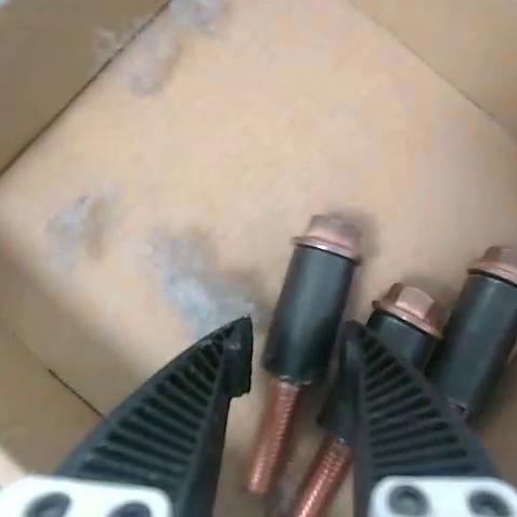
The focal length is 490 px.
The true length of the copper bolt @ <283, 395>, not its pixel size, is 0.031 m.
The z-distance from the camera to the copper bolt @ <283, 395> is 0.136 m.
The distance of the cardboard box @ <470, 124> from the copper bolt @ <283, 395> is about 0.107 m.
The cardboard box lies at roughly 0.164 m from the camera.
